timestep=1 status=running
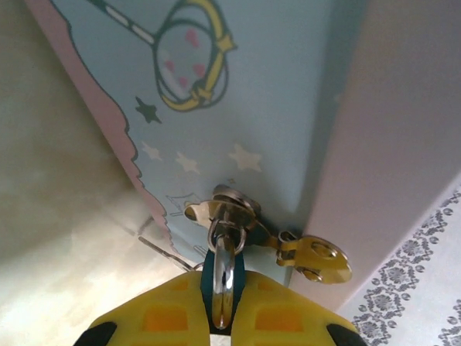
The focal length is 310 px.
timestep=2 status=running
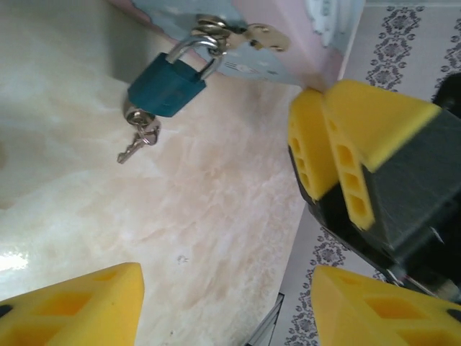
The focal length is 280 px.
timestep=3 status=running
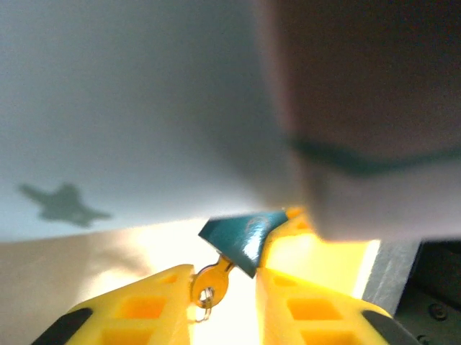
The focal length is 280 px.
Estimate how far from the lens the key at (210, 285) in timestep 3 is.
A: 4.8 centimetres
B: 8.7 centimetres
B
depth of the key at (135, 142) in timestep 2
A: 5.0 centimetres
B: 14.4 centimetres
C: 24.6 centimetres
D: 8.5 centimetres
B
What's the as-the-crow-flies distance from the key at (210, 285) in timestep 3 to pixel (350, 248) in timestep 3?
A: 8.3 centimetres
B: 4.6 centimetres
B
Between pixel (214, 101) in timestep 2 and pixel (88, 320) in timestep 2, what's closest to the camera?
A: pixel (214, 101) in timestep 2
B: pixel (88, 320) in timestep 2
B
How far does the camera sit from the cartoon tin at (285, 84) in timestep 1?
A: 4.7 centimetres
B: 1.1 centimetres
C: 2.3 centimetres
A
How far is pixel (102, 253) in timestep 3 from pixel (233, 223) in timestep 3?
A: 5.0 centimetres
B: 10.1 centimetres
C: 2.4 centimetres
A
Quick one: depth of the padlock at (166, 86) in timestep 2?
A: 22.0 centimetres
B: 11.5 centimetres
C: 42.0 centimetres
B
